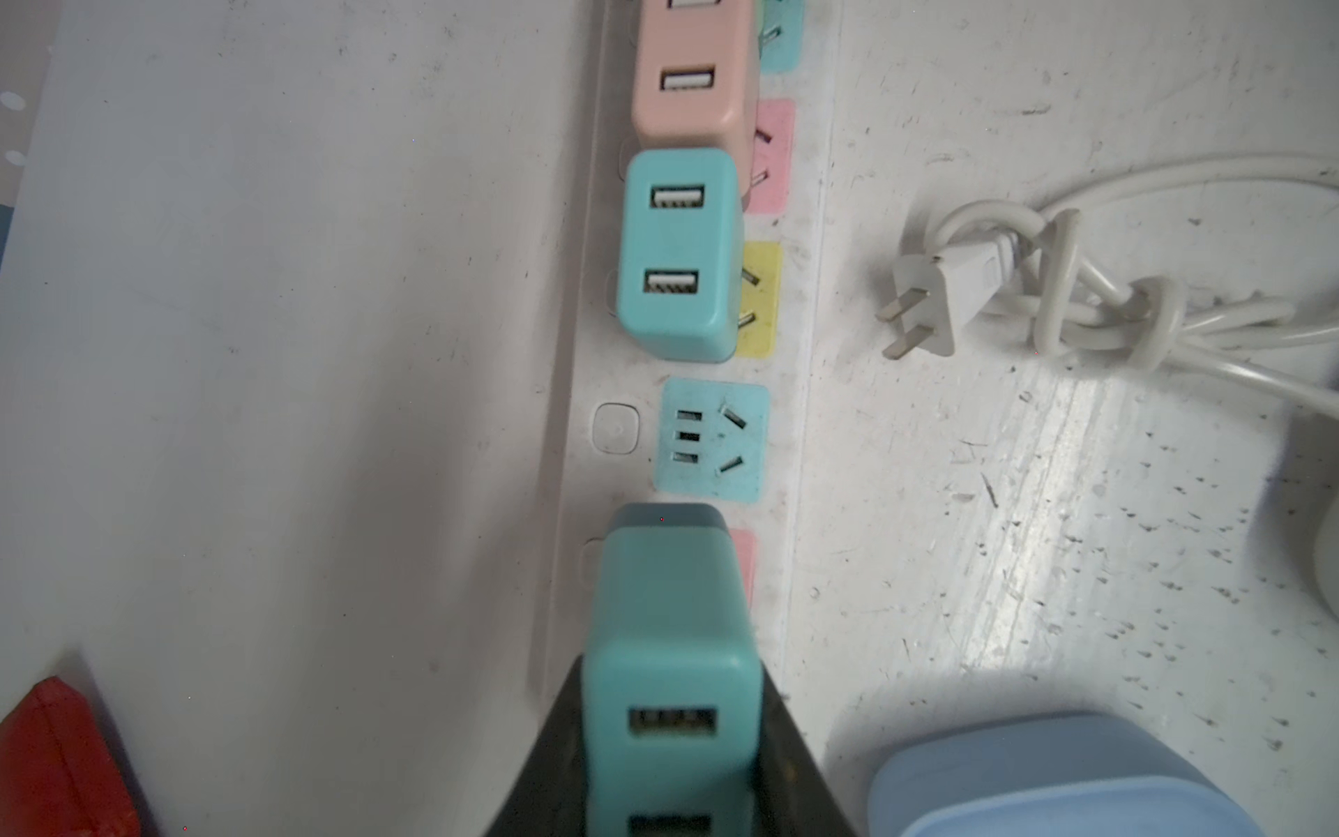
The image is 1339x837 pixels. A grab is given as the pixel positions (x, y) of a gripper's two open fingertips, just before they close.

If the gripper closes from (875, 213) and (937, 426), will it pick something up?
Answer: Yes

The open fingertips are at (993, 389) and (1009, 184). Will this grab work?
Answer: Yes

